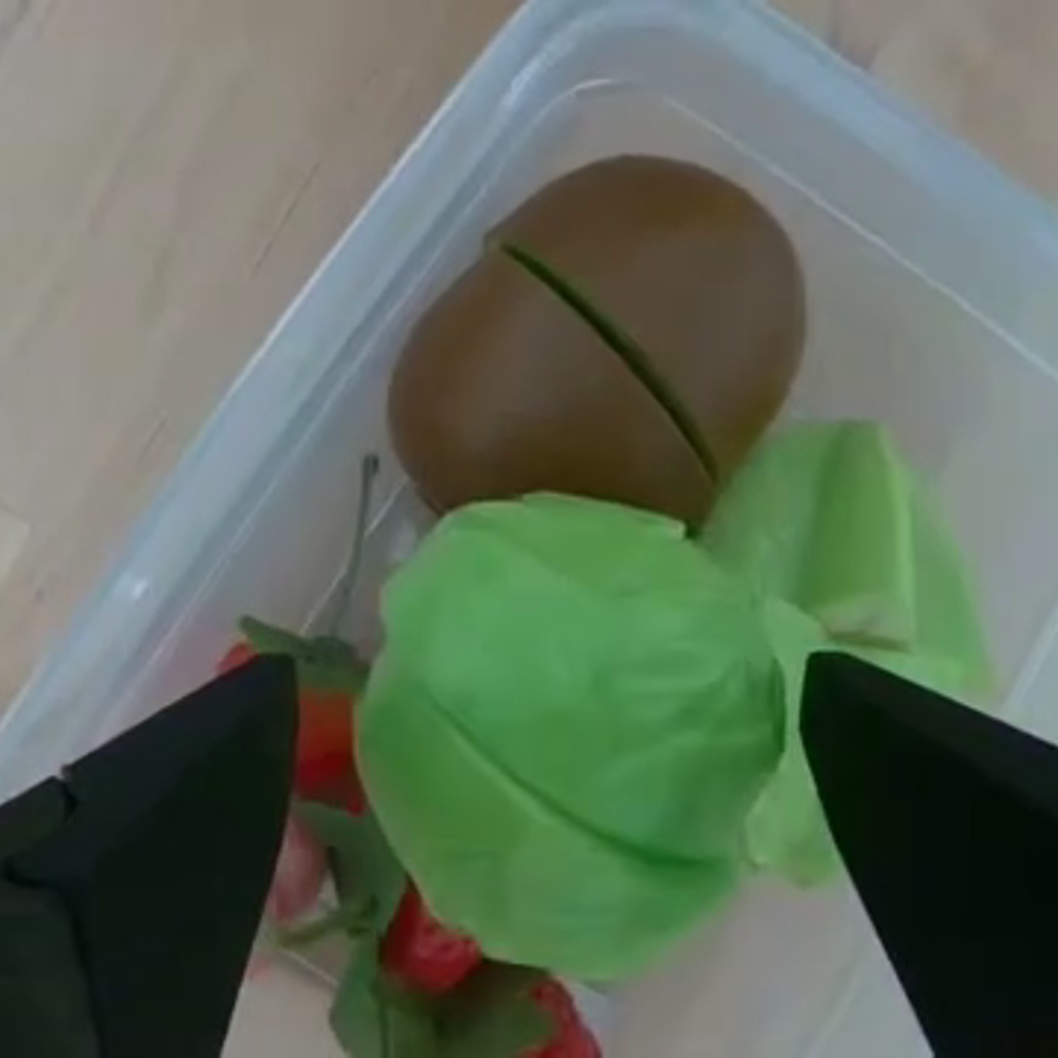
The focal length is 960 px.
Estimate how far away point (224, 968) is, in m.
0.084
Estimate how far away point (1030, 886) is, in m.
0.070
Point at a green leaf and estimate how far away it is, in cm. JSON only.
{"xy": [368, 877], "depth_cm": 12.9}
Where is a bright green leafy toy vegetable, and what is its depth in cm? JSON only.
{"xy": [571, 706], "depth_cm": 10.2}
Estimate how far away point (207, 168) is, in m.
0.169
